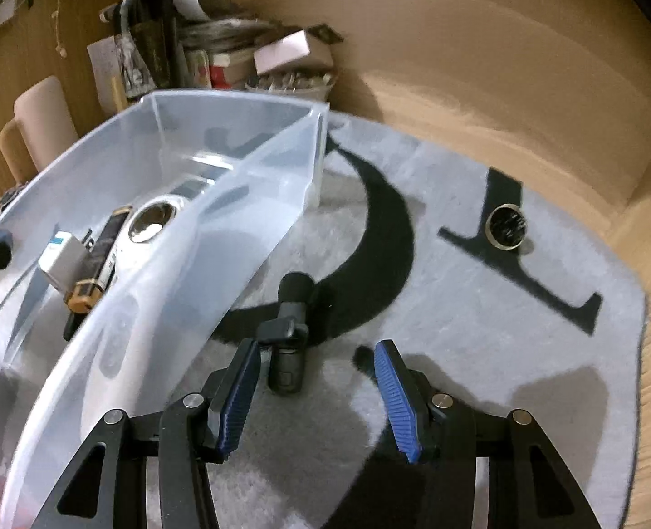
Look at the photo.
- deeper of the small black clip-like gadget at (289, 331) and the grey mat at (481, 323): the grey mat
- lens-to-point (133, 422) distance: 2.3 in
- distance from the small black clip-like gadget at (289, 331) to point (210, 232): 2.1 in
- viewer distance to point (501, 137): 10.4 in
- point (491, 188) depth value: 9.1 in
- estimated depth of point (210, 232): 3.9 in
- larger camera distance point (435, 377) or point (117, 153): point (117, 153)
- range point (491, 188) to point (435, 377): 7.8 in
